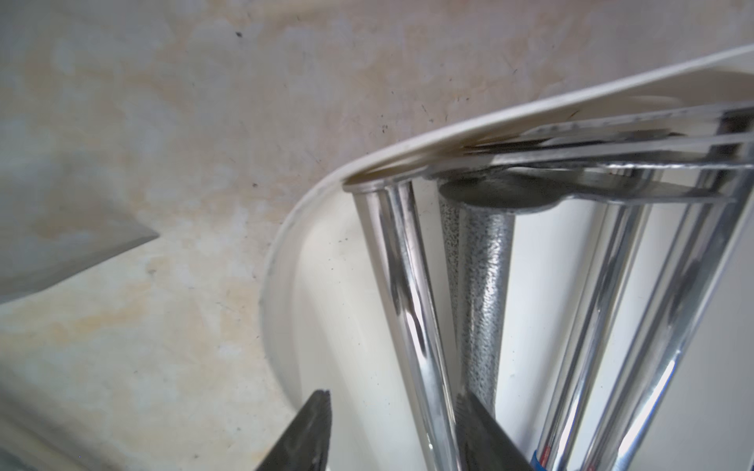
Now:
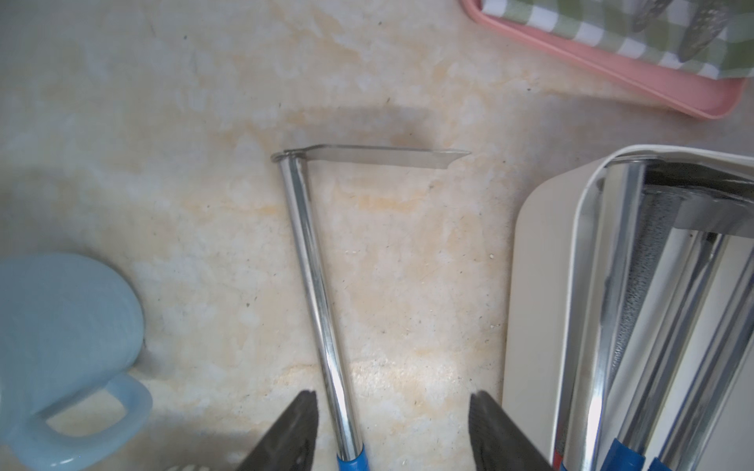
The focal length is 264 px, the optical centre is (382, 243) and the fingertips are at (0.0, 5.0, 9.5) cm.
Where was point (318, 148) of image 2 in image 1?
out of view
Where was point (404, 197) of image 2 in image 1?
[117, 302]
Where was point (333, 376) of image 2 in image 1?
out of view
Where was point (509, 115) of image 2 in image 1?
[226, 104]
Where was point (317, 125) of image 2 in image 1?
out of view
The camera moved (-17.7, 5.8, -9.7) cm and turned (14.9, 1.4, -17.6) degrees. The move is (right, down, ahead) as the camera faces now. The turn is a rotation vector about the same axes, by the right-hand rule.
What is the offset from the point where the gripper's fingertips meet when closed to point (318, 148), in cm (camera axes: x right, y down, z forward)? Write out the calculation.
Same point in image 1: out of view, so can't triangulate
Depth ≈ 19.0 cm
Right of the camera ≈ -4.6 cm
Down from the camera ≈ -6.4 cm
From the fingertips = (right, down, depth) - fingertips = (-4.6, -6.4, 19.0) - (0.0, 5.0, 9.5) = (-4.6, -11.4, 9.5) cm
Between the fingers? no
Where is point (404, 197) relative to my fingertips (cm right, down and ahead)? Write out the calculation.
Same point in image 1: (117, 302)
Lens distortion: small
Without the rotation = (117, 302) rotated by (-14.9, -1.4, 17.6) degrees = (72, 286)
Disparity in x = 72 - 404 = -332 px
Pixels from centre = 72 - 382 = -310 px
Depth = (focal length · move right - pixels from centre · move ahead) / disparity = (264 · (-17.7) - (-310) · (-9.7)) / (-332) = (-4672.8 - 3007) / (-332) = -7679.8 / (-332) = 23.1 cm
Right of the camera ≈ 1.9 cm
Down from the camera ≈ -3.8 cm
From the fingertips = (right, down, depth) - fingertips = (1.9, -3.8, 23.1) - (0.0, 5.0, 9.5) = (1.9, -8.8, 13.6) cm
Between the fingers? no
